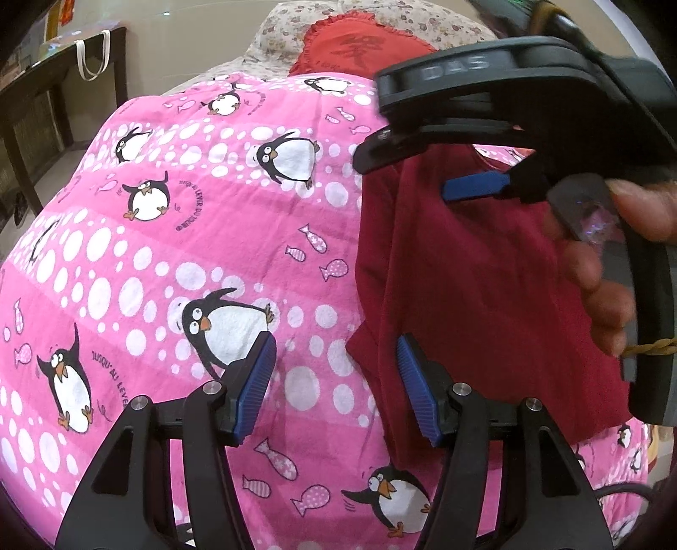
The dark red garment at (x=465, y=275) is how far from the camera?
15.4 centimeters.
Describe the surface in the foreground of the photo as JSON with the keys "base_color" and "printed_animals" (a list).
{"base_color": "pink", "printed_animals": ["penguin", "fish"]}
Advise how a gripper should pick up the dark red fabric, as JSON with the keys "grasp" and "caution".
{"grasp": "pinch a raised fold or loose edge and lift slowly", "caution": "avoid catching the bedding underneath"}
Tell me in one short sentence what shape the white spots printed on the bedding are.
The white spots are round to oval.
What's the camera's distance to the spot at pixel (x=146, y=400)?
6.4 centimeters.
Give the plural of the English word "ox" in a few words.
The plural is "oxen".
